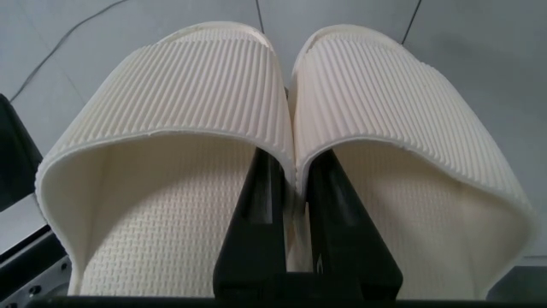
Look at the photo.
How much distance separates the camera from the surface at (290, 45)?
Estimated at 19.8 inches.

